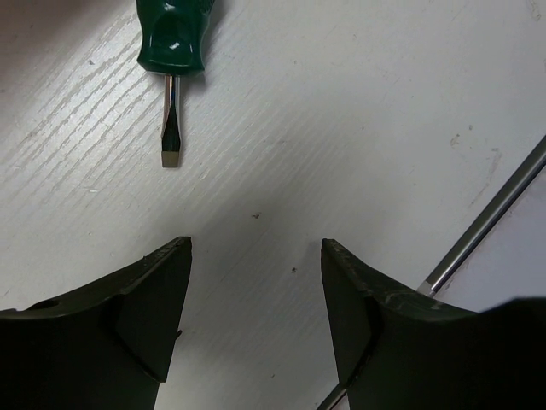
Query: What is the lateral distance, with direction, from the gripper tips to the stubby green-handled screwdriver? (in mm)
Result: Roughly 27 mm left.
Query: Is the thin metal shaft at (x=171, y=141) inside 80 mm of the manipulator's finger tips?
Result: yes
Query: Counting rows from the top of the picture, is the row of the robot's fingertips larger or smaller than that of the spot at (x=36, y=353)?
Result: The row number is smaller for the robot's fingertips.
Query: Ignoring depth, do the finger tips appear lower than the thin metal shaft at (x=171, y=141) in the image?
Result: Yes.
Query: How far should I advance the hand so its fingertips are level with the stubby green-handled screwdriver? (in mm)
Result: That'd be 41 mm.
